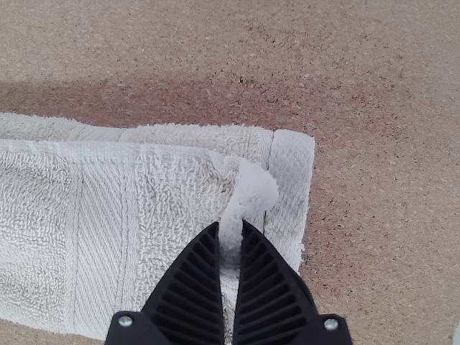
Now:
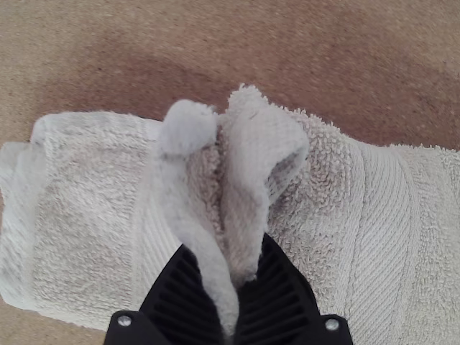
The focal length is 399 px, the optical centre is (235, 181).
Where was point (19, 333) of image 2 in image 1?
out of view
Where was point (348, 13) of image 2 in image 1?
out of view
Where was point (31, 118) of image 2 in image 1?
out of view
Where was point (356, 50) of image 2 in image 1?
out of view
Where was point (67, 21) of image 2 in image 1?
out of view
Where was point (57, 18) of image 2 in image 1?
out of view
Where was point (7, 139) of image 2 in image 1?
out of view
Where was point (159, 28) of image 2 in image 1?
out of view
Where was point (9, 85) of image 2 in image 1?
out of view
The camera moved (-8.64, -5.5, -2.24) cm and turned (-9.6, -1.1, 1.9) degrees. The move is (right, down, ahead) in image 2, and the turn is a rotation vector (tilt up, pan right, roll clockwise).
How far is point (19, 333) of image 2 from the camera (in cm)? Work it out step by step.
Same point in image 1: out of view, so can't triangulate
Depth by eye ≈ 18.5 cm
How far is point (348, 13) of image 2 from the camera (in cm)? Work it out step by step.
Same point in image 1: out of view, so can't triangulate
Depth by eye ≈ 16.9 cm
